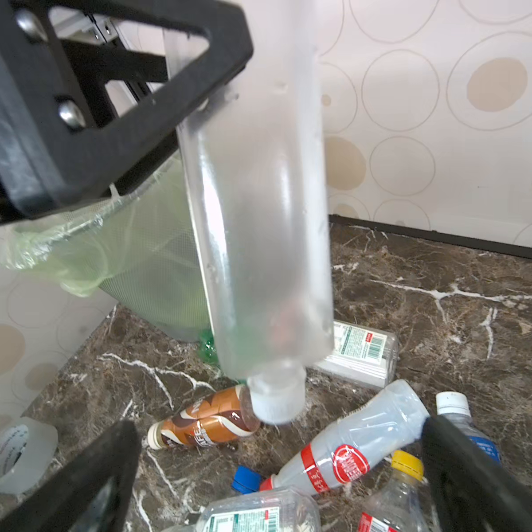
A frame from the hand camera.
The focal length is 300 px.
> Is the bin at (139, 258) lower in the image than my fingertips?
No.
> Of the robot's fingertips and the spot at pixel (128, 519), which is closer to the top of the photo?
The robot's fingertips.
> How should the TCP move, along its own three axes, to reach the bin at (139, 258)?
Left by 0.173 m, down by 0.069 m, forward by 0.266 m.
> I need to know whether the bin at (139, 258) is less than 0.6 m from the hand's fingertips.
Yes.
